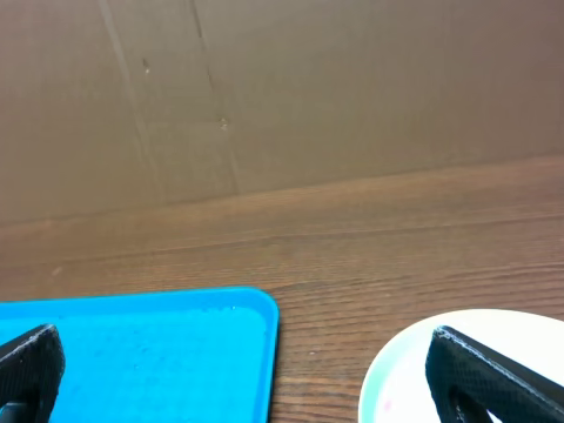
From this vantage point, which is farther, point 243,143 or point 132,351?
point 243,143

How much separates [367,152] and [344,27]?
18.2 cm

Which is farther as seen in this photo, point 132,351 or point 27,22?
point 27,22

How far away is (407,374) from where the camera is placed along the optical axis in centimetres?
26.8

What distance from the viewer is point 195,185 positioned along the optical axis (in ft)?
2.155

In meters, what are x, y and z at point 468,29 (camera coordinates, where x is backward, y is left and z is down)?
(-0.520, -0.241, -0.237)

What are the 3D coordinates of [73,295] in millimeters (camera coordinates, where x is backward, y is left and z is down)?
(-462, 267, 108)

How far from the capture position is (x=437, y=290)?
36.5 centimetres

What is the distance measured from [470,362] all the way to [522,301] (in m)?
0.305

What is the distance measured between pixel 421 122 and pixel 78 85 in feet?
1.789

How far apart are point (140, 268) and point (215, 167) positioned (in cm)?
22.3

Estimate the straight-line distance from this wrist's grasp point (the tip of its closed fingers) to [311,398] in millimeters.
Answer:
218

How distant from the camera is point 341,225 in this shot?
19.71 inches

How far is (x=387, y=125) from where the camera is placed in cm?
58.4

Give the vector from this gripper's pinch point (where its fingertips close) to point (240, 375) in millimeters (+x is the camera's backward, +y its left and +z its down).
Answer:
(-215, 25, 99)

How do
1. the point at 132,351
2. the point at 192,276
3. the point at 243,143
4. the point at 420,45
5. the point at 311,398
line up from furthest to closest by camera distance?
1. the point at 243,143
2. the point at 420,45
3. the point at 192,276
4. the point at 132,351
5. the point at 311,398

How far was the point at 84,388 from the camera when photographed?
32.0 cm

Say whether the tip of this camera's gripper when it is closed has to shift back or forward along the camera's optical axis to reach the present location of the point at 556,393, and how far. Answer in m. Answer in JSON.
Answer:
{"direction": "back", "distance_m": 0.028}

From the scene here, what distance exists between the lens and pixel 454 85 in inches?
21.72

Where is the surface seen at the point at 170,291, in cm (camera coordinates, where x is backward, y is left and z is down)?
(-40.4, 12.1, 8.7)

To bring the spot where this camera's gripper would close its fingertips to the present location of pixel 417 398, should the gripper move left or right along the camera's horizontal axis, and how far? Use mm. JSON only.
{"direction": "right", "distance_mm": 98}

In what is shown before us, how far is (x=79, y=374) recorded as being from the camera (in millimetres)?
335

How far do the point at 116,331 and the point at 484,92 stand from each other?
0.562 metres

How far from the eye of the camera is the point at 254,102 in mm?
586

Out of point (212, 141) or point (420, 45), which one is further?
point (212, 141)

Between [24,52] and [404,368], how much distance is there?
69.9 cm

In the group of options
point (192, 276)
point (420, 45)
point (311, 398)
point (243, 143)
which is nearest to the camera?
point (311, 398)
